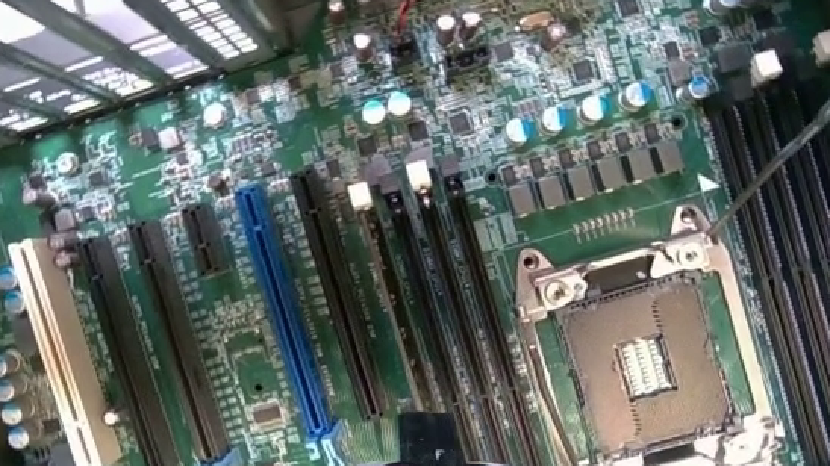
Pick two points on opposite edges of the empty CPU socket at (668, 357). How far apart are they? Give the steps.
True span ≈ 7.2 cm
Edges: (552, 389), (751, 336)
Span in the image = sqrt((751 - 552)^2 + (389 - 336)^2) = 206 px
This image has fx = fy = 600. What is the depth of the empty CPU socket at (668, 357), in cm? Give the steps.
Depth = focal length * true span / span in the image = 600 * 7.2 / 206 = 21.0 cm
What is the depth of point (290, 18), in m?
0.21
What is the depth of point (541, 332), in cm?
21.1
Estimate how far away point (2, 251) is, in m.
0.22
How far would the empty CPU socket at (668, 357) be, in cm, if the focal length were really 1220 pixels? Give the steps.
Depth = focal length * true span / span in the image = 1220 * 7.2 / 206 = 42.6 cm
